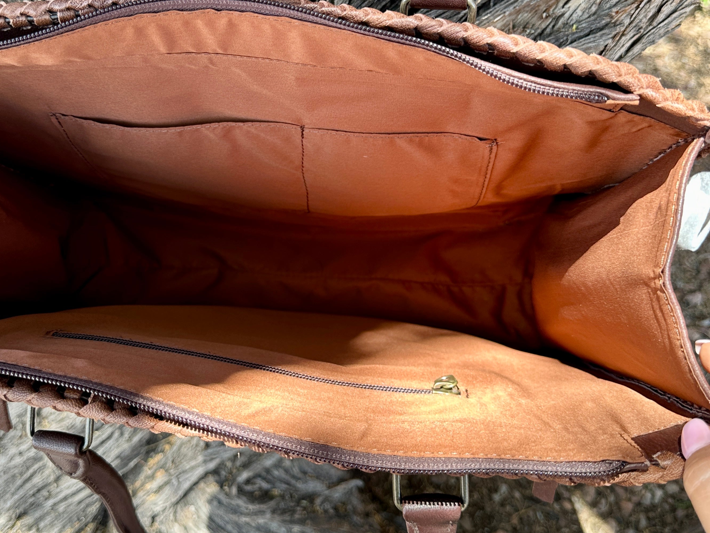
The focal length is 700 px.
In this photo, of the interior slip pocket located at (286, 166) and the metal d-ring located at (467, 7), the one closer to the camera is the metal d-ring.
Seen from the camera, the spot at (302, 259) lies at a depth of forty-six centimetres.
In this image, the depth of the interior zip pocket located at (255, 365) is roughly thirty-two centimetres.
Looking through the camera, the spot at (369, 231) is about forty-five centimetres away.
From the lens, the spot at (195, 474) is about forty-six centimetres away.
In this image, the depth of the spot at (317, 15) is roughly twenty-six centimetres.
The actual distance between the spot at (195, 474) and the interior zip pocket located at (255, 365) is close to seventeen centimetres.
